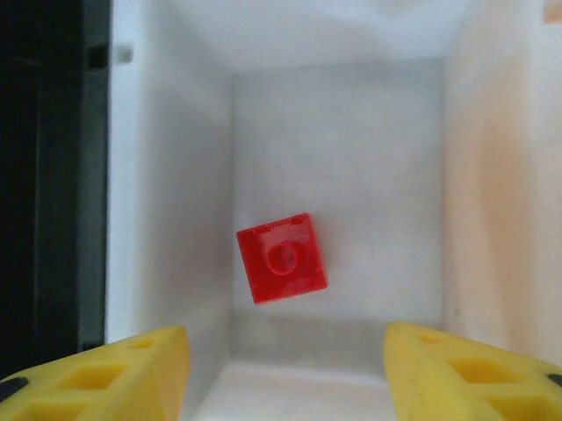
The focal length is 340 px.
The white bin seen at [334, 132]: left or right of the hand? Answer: Right.
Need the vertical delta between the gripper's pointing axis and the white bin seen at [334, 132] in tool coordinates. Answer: Up by 3.6 cm.
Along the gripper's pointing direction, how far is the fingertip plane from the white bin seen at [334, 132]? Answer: Around 9.3 cm.
